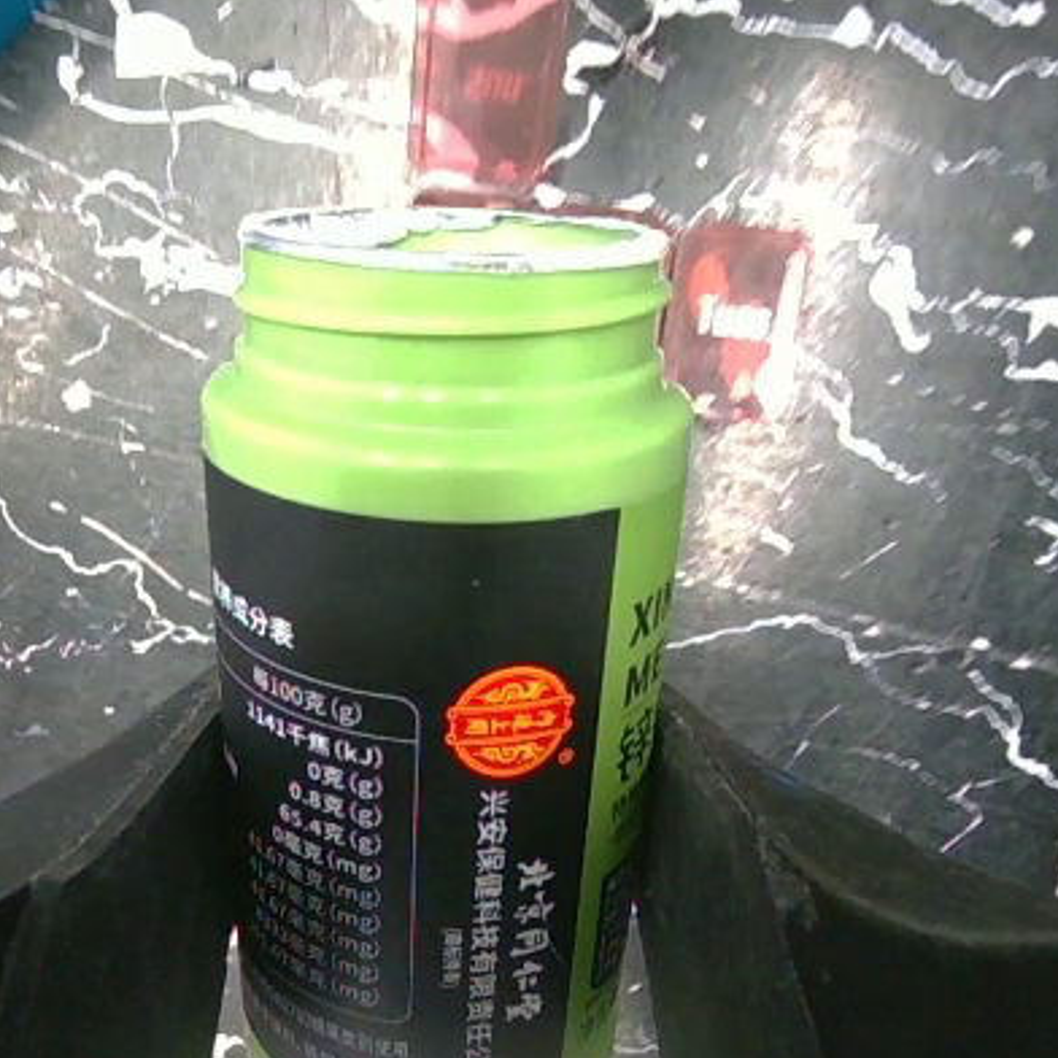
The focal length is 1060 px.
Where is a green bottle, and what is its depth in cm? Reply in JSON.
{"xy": [416, 449], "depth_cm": 8.6}
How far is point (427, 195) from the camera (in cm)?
23.5
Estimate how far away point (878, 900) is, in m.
0.072
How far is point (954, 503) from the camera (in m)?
0.244
